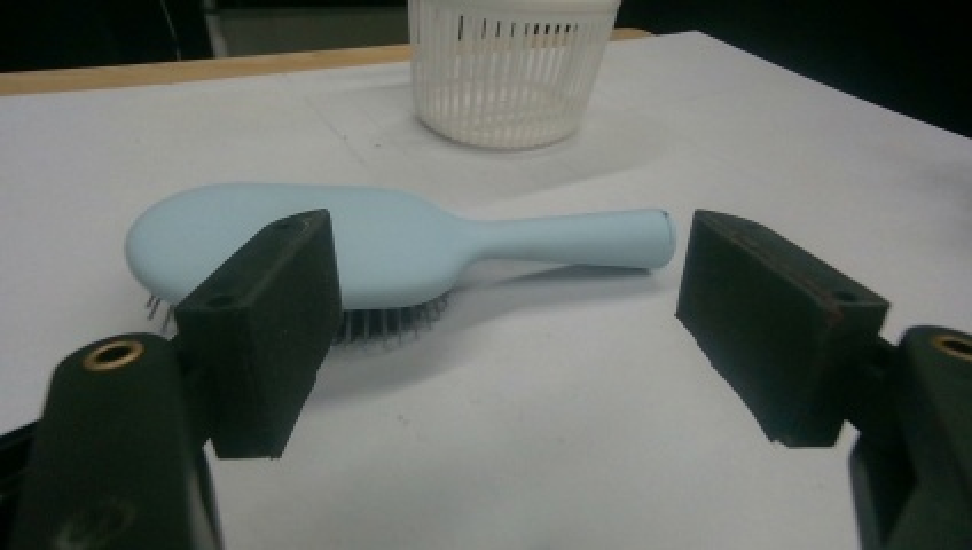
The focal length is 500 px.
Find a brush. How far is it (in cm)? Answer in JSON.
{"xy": [406, 246], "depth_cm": 18.9}
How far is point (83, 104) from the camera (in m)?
0.311
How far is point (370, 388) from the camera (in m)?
0.183
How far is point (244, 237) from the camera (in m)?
0.170
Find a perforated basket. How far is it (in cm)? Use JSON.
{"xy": [507, 53], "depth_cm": 28.8}
